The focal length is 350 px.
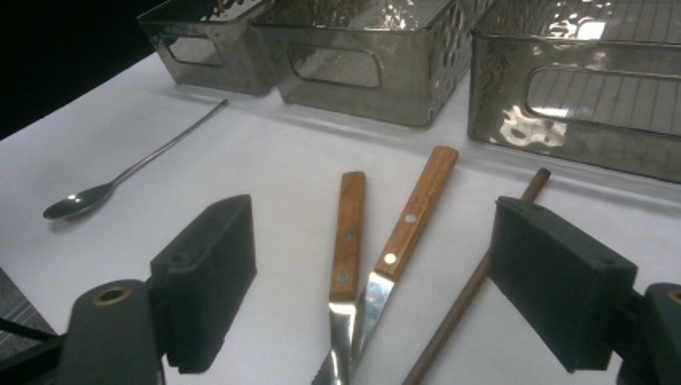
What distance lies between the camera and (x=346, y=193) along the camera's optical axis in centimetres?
22.0

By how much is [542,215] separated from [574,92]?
13.6cm

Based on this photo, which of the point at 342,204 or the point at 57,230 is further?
the point at 57,230

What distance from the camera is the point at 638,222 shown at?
18.0cm

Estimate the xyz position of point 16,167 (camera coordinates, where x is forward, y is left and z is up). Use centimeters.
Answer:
(35.3, 32.9, 2.7)

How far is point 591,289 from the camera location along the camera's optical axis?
64 mm

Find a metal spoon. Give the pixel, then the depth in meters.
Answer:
(93,196), 0.285 meters

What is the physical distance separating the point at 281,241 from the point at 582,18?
1.156ft

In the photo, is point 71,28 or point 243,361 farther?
point 71,28

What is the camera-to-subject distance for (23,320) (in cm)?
104.0

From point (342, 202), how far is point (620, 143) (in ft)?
0.512

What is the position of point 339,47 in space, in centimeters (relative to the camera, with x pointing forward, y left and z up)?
(24.7, 0.0, 10.4)

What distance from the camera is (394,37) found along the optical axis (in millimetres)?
218

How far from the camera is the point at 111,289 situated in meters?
0.064

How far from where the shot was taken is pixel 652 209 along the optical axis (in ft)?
0.603

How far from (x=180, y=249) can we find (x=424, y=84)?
20.9 centimetres

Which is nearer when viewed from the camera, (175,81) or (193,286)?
(193,286)

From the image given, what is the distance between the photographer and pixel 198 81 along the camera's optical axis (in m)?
0.388
